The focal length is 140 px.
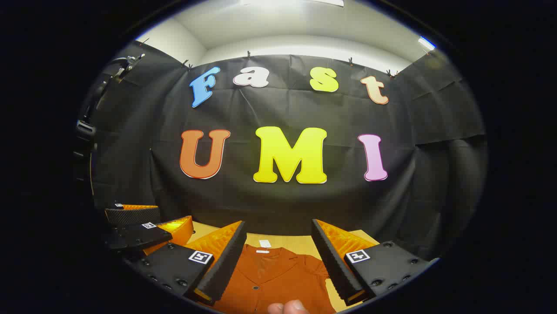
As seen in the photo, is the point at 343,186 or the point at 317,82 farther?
the point at 317,82

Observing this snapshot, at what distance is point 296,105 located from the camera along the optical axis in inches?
27.01

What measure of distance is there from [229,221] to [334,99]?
987 millimetres

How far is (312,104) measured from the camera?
2.265 ft

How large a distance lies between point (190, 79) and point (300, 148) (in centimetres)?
90.8

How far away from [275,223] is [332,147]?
1.720 feet

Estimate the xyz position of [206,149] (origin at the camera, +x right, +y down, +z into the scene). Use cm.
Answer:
(-37.6, -6.4, 65.2)

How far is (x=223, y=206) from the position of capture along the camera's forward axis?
64.8cm

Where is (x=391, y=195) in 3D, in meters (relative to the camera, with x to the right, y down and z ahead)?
(0.685, 0.240, 0.621)

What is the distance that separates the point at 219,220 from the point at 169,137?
63.5cm

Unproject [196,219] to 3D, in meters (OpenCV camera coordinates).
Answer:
(-0.505, 0.406, 0.680)

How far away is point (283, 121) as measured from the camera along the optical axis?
2.189 ft

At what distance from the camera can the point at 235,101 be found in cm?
67.3

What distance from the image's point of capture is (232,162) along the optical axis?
65.1cm

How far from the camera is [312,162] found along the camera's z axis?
64.1 cm

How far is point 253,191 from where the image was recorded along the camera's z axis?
0.640 metres

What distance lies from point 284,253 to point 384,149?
80.1 cm

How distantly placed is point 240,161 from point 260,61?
75.7cm

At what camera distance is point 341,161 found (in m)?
0.642
